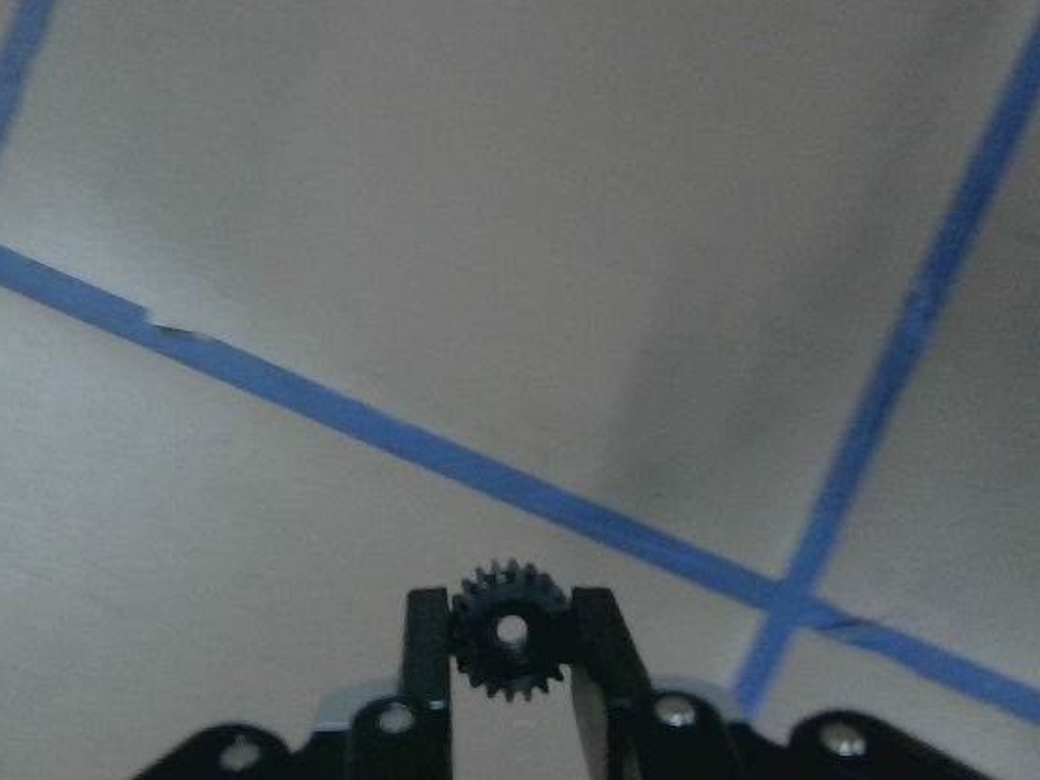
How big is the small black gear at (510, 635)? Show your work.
True span ~ 2.2 cm
Edges: (510, 562), (510, 700)
Span in pixels = 700 - 562 = 138 px
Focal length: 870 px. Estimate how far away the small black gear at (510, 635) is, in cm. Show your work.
Depth = focal length * true span / span in pixels = 870 * 2.2 / 138 = 13.9 cm
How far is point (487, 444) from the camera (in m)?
0.24
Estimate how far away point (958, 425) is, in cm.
24.2
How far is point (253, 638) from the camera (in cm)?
24.6
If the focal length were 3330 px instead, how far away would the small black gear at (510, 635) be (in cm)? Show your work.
Depth = focal length * true span / span in pixels = 3330 * 2.2 / 138 = 53.1 cm
